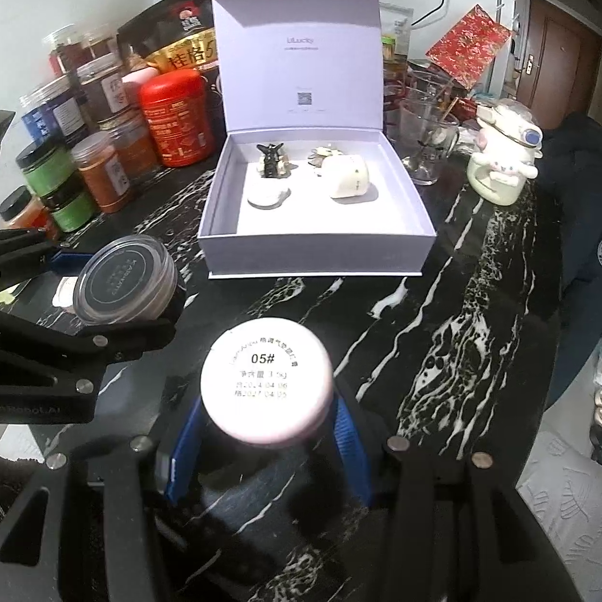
Operator: I'm about to grab the small pink compact seen at (266,374). How wide is it? Roughly is fine.
Robot: Something like 2 in.
Operator: Please tell me the depth of the small pink compact seen at (266,374) as seen from the camera. Roughly is fine.
Robot: That's 4 in.
